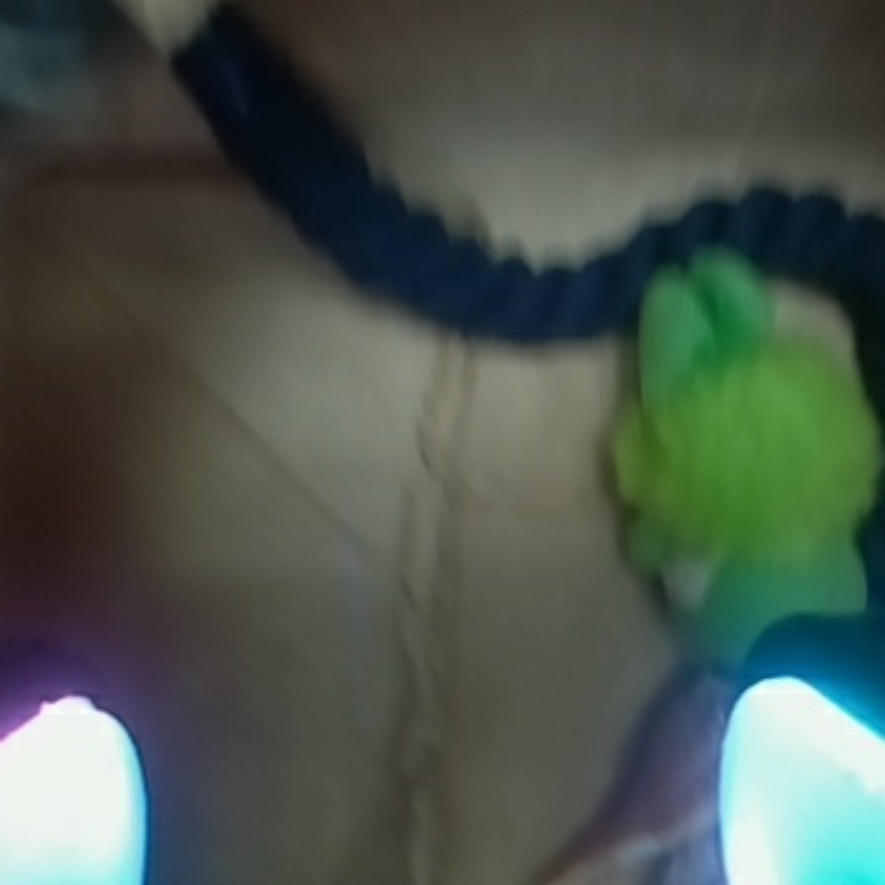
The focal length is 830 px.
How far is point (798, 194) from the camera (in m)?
0.15
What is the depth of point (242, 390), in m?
0.17
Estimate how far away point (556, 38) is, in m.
0.15
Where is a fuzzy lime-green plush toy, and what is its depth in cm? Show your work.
Location: (747, 441)
Edge pixels: (623, 502), (863, 397)
Apparent span = √((863 − 623)² + (502 − 397)²) = 262 px
True span ≈ 4.5 cm
Depth = focal length × true span / apparent span = 830 × 4.5 / 262 = 14.3 cm
